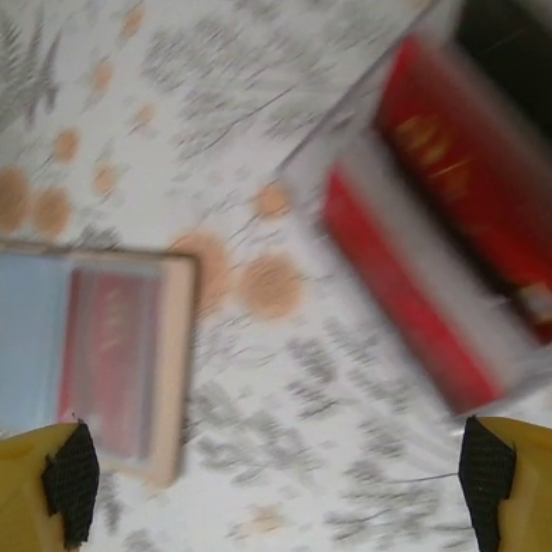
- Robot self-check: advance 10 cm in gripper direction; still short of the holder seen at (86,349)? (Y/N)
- Y
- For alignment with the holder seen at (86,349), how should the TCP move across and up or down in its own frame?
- 9.3 cm left, 9.6 cm down
